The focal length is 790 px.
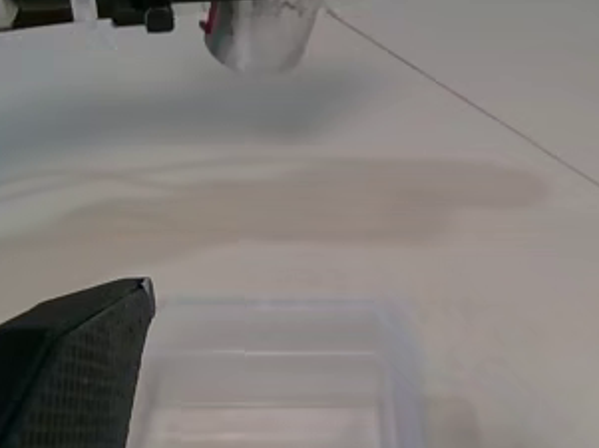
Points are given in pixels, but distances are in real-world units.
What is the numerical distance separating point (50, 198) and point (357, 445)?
0.253 metres

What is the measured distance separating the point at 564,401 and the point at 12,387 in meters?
0.280

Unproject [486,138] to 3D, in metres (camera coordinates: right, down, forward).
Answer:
(0.129, -0.059, 0.531)

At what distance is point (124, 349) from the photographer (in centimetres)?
9.4

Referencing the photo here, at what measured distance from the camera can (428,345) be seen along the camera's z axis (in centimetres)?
34.2

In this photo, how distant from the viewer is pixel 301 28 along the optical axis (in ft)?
1.326

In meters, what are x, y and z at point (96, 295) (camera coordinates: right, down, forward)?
(-0.023, 0.008, 0.094)

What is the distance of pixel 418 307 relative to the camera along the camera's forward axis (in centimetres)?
36.6

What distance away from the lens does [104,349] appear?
0.285 ft

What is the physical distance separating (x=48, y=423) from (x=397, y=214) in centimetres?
38.1

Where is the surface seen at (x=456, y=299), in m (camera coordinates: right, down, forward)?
(0.076, 0.036, 0.373)

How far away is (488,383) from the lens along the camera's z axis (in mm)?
321

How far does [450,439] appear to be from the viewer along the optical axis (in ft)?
0.967

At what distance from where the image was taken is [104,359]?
0.087m

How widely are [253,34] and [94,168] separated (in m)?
0.151

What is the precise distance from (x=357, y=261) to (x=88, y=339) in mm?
324

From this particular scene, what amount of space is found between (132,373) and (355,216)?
13.71 inches

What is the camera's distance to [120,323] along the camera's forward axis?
0.305 ft
